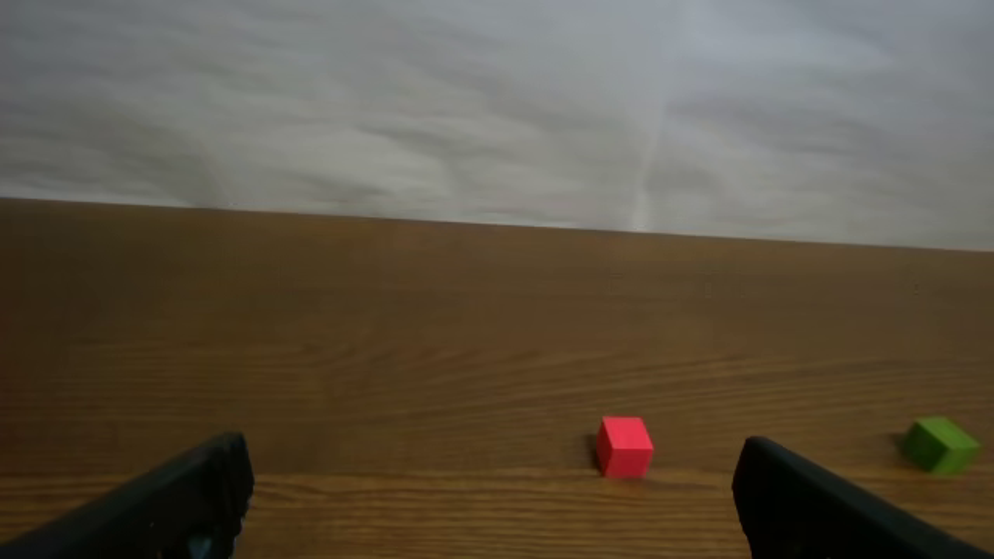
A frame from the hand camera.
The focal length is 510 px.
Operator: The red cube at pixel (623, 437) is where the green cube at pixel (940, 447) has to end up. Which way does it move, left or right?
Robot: left
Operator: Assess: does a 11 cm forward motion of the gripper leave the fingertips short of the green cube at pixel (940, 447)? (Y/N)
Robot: Y
